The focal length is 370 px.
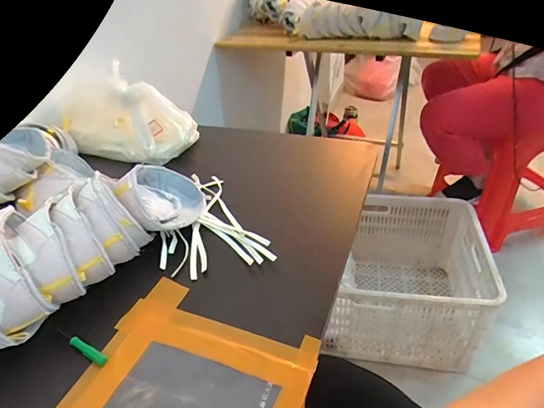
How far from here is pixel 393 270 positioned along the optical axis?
141.3 centimetres

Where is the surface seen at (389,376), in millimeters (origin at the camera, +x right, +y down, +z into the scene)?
(361, 529, 1148)

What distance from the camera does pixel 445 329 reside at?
1.04 metres

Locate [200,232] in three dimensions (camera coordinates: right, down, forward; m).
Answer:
(-0.098, 0.039, 0.513)

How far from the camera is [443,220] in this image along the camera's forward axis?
132.8cm

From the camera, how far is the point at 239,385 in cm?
33.8

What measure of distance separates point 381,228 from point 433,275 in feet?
0.94

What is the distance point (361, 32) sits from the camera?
1.23 m

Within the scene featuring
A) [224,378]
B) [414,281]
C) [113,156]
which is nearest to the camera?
[224,378]

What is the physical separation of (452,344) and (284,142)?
0.77 meters

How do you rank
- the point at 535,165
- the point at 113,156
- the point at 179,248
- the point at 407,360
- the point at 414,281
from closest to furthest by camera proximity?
the point at 179,248 → the point at 113,156 → the point at 407,360 → the point at 414,281 → the point at 535,165

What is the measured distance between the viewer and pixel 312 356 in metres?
0.35

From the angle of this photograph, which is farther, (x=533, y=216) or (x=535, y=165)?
(x=535, y=165)

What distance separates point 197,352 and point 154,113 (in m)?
0.46

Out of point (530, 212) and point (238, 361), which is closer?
point (238, 361)

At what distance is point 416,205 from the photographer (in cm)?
125.7

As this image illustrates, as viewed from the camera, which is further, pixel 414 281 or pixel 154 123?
pixel 414 281

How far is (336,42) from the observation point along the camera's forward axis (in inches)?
52.12

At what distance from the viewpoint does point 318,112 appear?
1871 millimetres

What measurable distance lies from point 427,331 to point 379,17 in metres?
0.90

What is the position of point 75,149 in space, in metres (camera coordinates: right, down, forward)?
(-0.356, -0.099, 0.679)

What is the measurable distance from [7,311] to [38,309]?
0.03 m

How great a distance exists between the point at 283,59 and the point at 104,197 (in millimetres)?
1401
